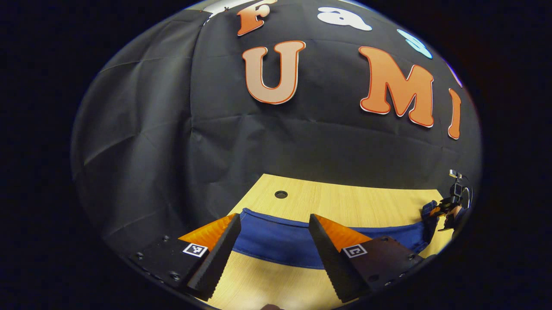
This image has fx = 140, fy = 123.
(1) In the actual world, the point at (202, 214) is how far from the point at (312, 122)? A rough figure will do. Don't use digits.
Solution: Eighty-eight centimetres
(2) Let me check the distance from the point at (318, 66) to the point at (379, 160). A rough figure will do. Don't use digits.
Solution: Fifty-two centimetres
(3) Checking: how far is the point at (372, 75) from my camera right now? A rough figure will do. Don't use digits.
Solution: Thirty-one centimetres
